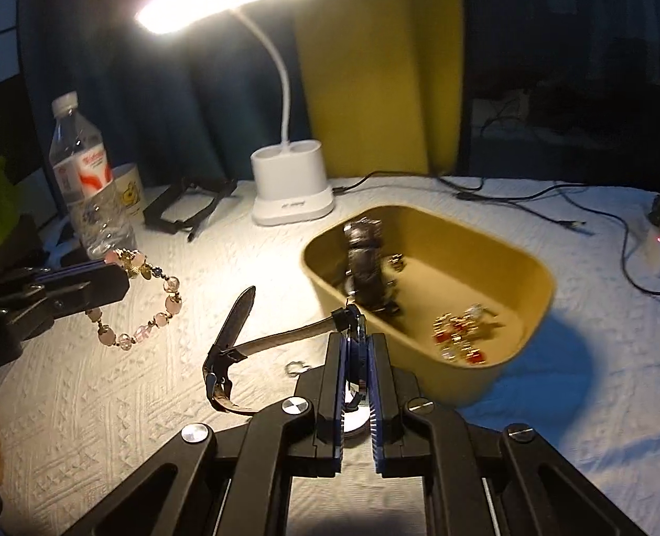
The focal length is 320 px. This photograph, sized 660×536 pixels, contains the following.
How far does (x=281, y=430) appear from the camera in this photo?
7.0 centimetres

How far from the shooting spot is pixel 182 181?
472 mm

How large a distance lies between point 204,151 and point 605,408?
59.8 cm

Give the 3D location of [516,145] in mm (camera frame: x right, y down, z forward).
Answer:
(268, -178, 388)

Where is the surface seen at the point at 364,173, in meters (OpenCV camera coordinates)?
(0.050, -0.139, 0.458)

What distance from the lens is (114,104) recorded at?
442 millimetres

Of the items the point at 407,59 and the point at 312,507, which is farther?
the point at 407,59

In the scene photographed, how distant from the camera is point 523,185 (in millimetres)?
388

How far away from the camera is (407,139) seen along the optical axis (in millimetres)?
406

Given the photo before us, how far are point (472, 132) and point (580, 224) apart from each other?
197 mm

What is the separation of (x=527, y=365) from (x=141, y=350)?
0.306m

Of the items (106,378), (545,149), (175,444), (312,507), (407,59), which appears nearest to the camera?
(175,444)

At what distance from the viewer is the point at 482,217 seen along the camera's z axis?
339 mm

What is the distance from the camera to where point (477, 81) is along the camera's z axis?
34.0 cm

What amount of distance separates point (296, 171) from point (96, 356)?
0.311 m

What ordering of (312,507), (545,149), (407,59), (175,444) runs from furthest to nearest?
1. (545,149)
2. (407,59)
3. (312,507)
4. (175,444)

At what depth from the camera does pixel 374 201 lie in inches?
15.69

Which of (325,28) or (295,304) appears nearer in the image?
(295,304)

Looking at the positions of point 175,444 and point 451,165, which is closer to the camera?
point 175,444

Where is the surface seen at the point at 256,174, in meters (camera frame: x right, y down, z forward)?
(-0.097, -0.121, 0.399)

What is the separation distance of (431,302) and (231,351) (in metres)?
0.163

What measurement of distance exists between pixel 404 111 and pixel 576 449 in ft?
1.327

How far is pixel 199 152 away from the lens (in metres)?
0.489
